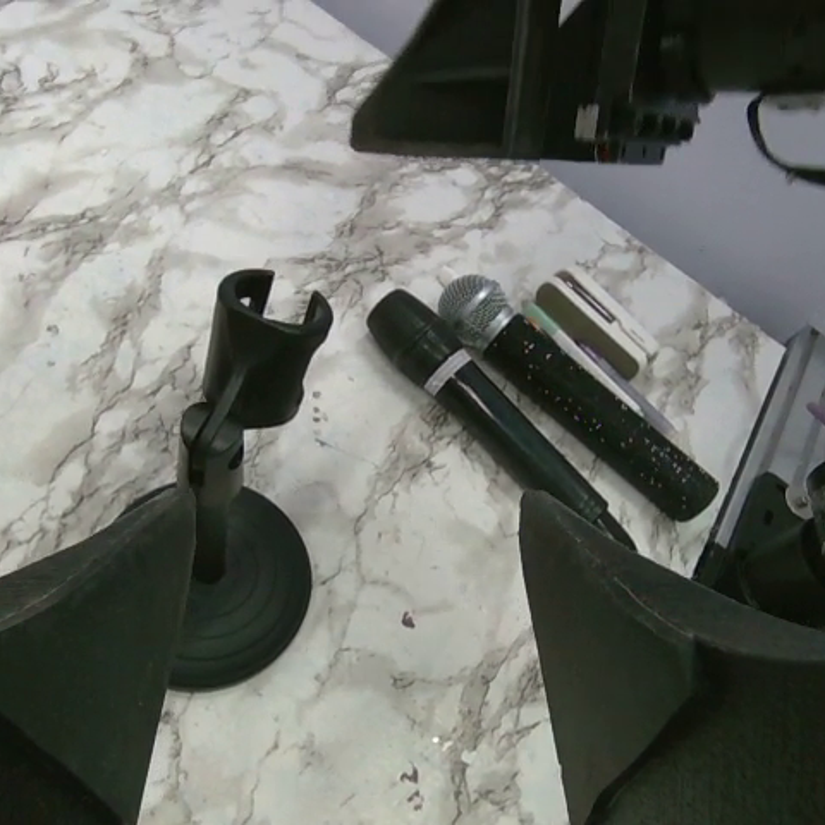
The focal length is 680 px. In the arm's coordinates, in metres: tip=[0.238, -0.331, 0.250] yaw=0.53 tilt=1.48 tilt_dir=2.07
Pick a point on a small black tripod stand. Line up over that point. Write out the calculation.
Small black tripod stand: at (250, 574)
Going straight down, the gripper lands at: (235, 712)
Error right in the image ~ -0.002 m
Error up in the image ~ 0.065 m
Image right, in the arm's axes = (cos(yaw), sin(yaw)) = (cos(0.53), sin(0.53)) = (0.863, 0.506)
Image up, in the arm's axes = (-sin(yaw), cos(yaw)) = (-0.506, 0.863)
Move = error right * image right + error up * image up = -0.002 * (0.863, 0.506) + 0.065 * (-0.506, 0.863) = (-0.035, 0.055) m
Target = tip + move = (0.238, -0.331) + (-0.035, 0.055) = (0.203, -0.276) m
Length of the move = sqrt((-0.035)**2 + 0.055**2) = 0.065 m
Already lined up (within 0.02 m)? 0.065 >= 0.02, so no
